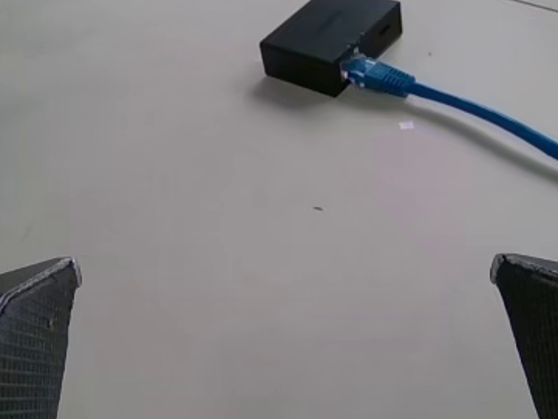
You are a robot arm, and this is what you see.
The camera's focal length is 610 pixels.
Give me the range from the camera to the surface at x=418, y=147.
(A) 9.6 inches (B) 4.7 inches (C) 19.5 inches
(A)
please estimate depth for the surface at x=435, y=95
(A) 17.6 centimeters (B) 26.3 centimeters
(B)
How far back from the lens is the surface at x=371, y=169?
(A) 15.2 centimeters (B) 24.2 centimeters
(B)
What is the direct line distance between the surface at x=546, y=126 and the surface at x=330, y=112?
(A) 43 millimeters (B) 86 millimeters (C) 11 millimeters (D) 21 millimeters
(B)
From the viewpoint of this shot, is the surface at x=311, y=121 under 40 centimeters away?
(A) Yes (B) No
(A)
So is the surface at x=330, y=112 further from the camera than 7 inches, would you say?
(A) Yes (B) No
(A)
